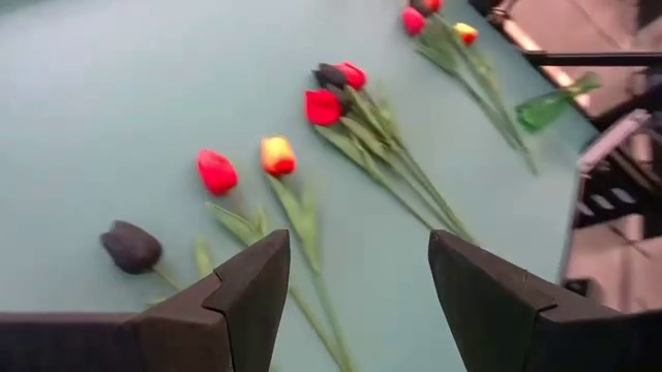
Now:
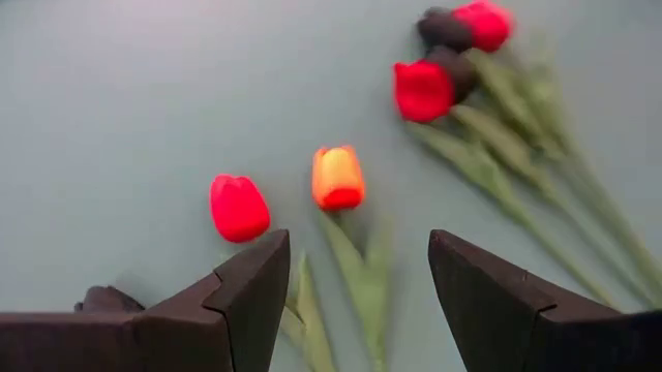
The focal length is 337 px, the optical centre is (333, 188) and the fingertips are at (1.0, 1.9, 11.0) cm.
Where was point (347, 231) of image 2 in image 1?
[287, 186]
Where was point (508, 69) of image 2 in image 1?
[366, 100]
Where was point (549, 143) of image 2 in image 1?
[392, 141]
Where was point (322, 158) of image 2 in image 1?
[267, 142]
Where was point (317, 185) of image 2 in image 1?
[266, 158]
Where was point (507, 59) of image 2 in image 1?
[365, 94]
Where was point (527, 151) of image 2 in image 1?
[381, 145]
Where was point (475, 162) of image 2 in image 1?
[355, 150]
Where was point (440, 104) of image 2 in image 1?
[333, 116]
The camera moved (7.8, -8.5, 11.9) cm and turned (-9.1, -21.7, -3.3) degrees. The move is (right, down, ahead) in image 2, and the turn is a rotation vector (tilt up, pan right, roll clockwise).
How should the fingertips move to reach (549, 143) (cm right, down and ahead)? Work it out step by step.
Match in image 1: (392, 141)
Lens distortion: small
With the camera's turn undone = (392, 141) rotated by (9.1, 21.7, 3.3) degrees = (552, 80)
Disparity in y = 80 − 143 = -63 px
Pixels from centre = 80 − 188 = -108 px
Depth = (focal length × move down − pixels from centre × move ahead) / disparity = (337 × (-8.5) − (-108) × 11.9) / (-63) = (-2864.5 − (-1285.2)) / (-63) = -1579.3 / (-63) = 25.1 cm
Right of the camera ≈ 16.3 cm
Down from the camera ≈ -3.4 cm
From the fingertips = (right, down, depth) − fingertips = (16.3, -3.4, 25.1) − (1.0, 1.9, 11.0) = (15.3, -5.3, 14.1) cm
Would closing now pinch that exact spot? no
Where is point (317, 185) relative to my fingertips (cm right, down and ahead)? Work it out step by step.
Match in image 1: (266, 158)
Lens distortion: small
With the camera's turn undone = (266, 158) rotated by (9.1, 21.7, 3.3) degrees = (399, 102)
Disparity in y = 102 − 185 = -83 px
Pixels from centre = 102 − 188 = -86 px
Depth = (focal length × move down − pixels from centre × move ahead) / disparity = (337 × (-8.5) − (-86) × 11.9) / (-83) = (-2864.5 − (-1023.4)) / (-83) = -1841.1 / (-83) = 22.2 cm
Right of the camera = (x − centre x) × depth / focal length = (317 − 333) × 22.2 / 337 = -1.1 cm
Down from the camera = (y − centre y) × depth / focal length = (185 − 188) × 22.2 / 337 = -0.2 cm
From the fingertips = (right, down, depth) − fingertips = (-1.1, -0.2, 22.2) − (1.0, 1.9, 11.0) = (-2.1, -2.1, 11.2) cm
Would closing now pinch that exact spot? no
